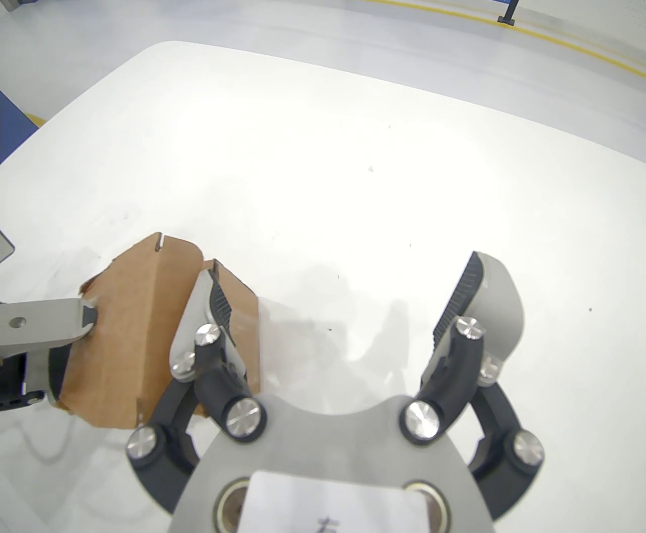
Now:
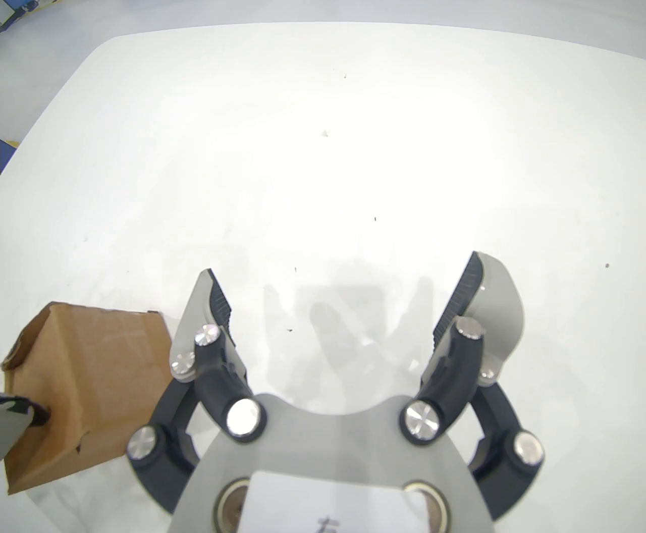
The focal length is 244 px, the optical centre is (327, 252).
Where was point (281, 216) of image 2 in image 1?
[312, 233]
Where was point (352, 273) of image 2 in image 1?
[369, 291]
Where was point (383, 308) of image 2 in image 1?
[392, 324]
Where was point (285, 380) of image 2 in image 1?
[301, 376]
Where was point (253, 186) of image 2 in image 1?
[289, 203]
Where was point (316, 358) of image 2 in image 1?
[331, 359]
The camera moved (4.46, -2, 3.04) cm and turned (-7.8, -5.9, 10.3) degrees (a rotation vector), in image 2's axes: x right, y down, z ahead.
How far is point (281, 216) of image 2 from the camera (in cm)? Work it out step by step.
In image 1: (312, 233)
Lens distortion: small
With the camera's turn undone = (312, 233) rotated by (7.8, 5.9, -10.3) degrees = (331, 200)
Disparity in x = 331 − 281 = 50 px
Pixels from centre = 331 − 327 = 4 px
Depth = (focal length × move right − pixels from centre × move ahead) / disparity = (244 × 4.46 − 4 × 3.04) / 50 = (1088.24 − 12.16) / 50 = 1076.08 / 50 = 21.5 cm
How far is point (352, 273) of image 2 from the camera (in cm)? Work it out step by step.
In image 1: (369, 291)
Lens distortion: small
With the camera's turn undone = (369, 291) rotated by (7.8, 5.9, -10.3) degrees = (398, 248)
Disparity in x = 398 − 352 = 46 px
Pixels from centre = 398 − 327 = 71 px
Depth = (focal length × move right − pixels from centre × move ahead) / disparity = (244 × 4.46 − 71 × 3.04) / 46 = (1088.24 − 215.84) / 46 = 872.4 / 46 = 19.0 cm
